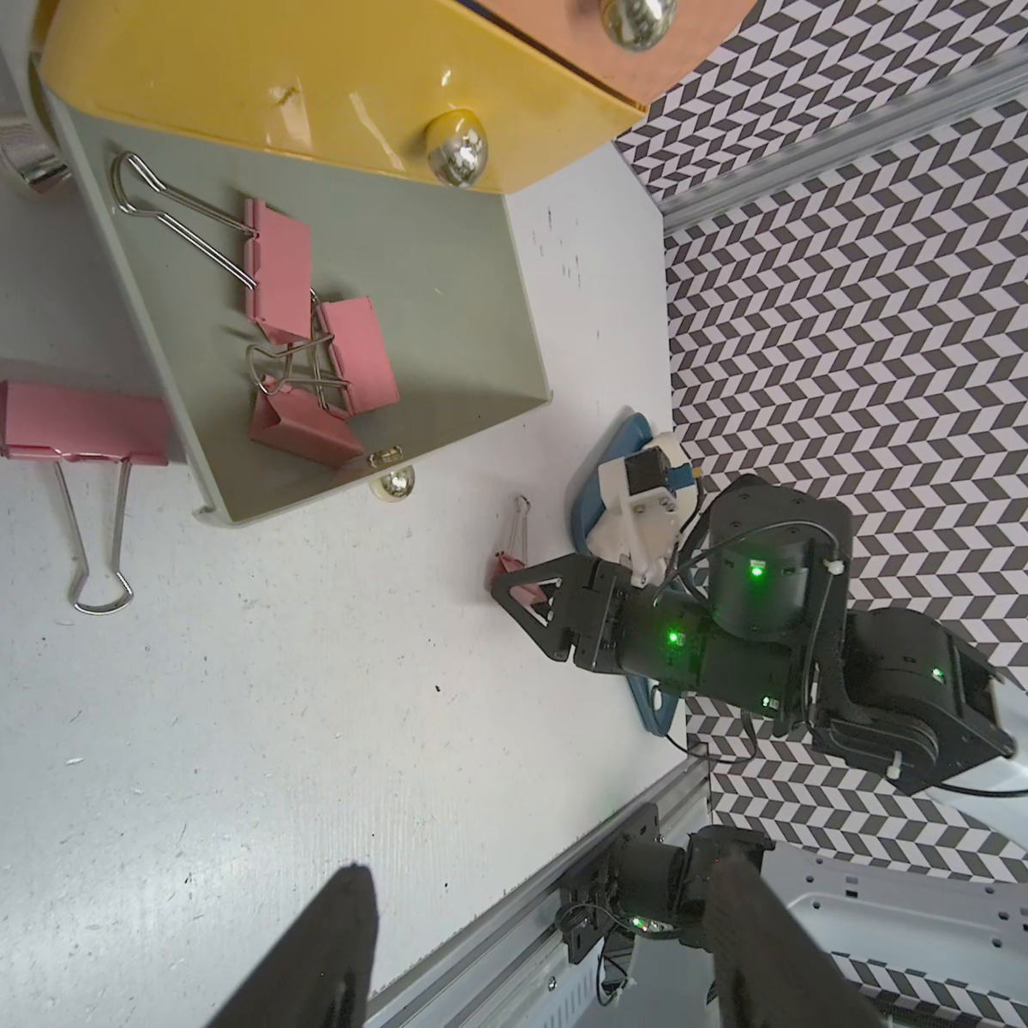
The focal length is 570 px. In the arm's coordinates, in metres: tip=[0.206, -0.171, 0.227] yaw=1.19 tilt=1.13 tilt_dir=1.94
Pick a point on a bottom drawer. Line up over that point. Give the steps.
Bottom drawer: at (445, 266)
Spot straight below the gripper: (514, 876)
Gap right in the picture: about 0.133 m (as if seen from straight overhead; perspective puts the point's pixel left of the landing spot)
Gap up in the picture: about 0.238 m
Picture right, in the arm's axes = (cos(yaw), sin(yaw)) = (cos(1.19), sin(1.19)) = (0.372, 0.928)
Picture up, in the arm's axes = (-sin(yaw), cos(yaw)) = (-0.928, 0.372)
Move = gap right * picture right + gap up * picture up = 0.133 * (0.372, 0.928) + 0.238 * (-0.928, 0.372) = (-0.171, 0.212) m
New position = tip + move = (0.206, -0.171) + (-0.171, 0.212) = (0.035, 0.041) m
Length of the move = sqrt((-0.171)^2 + 0.212^2) = 0.272 m
Lined up to begin with (within 0.02 m)? 0.272 >= 0.02, so no
